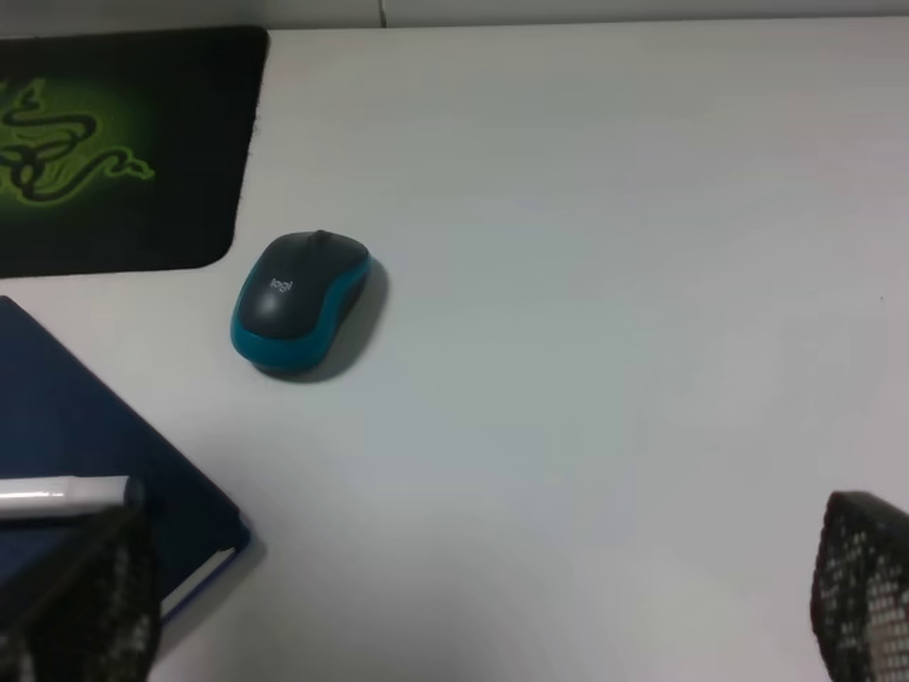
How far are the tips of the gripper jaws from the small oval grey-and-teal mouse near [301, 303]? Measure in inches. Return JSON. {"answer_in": 12.8}
